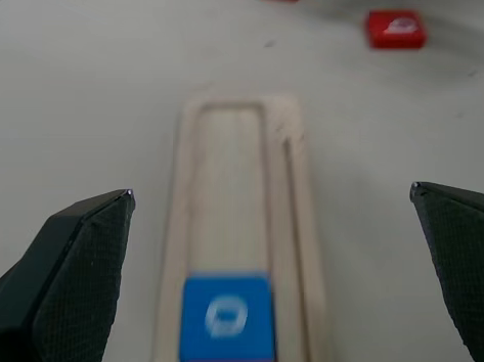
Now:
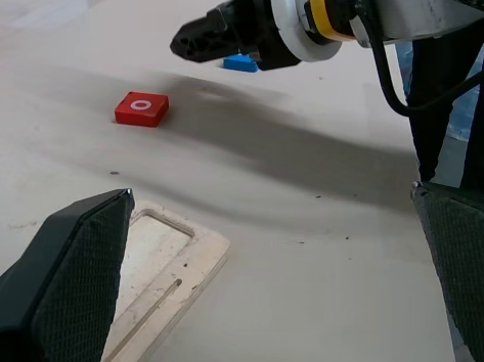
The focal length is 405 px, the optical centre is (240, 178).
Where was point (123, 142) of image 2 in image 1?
[269, 17]
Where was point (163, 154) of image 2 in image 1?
[311, 30]
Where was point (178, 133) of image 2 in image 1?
[322, 10]
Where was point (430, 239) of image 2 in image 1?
on the gripper
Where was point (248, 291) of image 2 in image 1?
[413, 156]
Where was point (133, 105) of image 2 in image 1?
out of view
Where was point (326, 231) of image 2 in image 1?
[481, 110]
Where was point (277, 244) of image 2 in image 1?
[435, 118]
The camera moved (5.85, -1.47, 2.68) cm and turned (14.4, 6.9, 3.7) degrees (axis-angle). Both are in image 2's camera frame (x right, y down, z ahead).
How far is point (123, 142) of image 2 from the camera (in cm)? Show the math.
Same point in image 1: (269, 17)
Lens distortion: small
Without the rotation = (269, 17) rotated by (-14.4, -6.9, -3.7) degrees = (213, 126)
Parallax in x = 213 - 123 = 90 px
Pixels from centre = 213 - 240 = -27 px
Depth = (focal length * move right - pixels from centre * move ahead) / parallax = (405 * 5.85 - (-27) * 2.68) / 90 = (2369.25 - (-72.36)) / 90 = 2441.61 / 90 = 27.1 cm
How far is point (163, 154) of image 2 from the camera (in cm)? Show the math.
Same point in image 1: (311, 30)
Lens distortion: small
Without the rotation = (311, 30) rotated by (-14.4, -6.9, -3.7) degrees = (253, 136)
Parallax in x = 253 - 163 = 90 px
Pixels from centre = 253 - 240 = 13 px
Depth = (focal length * move right - pixels from centre * move ahead) / parallax = (405 * 5.85 - 13 * 2.68) / 90 = (2369.25 - 34.84) / 90 = 2334.41 / 90 = 25.9 cm
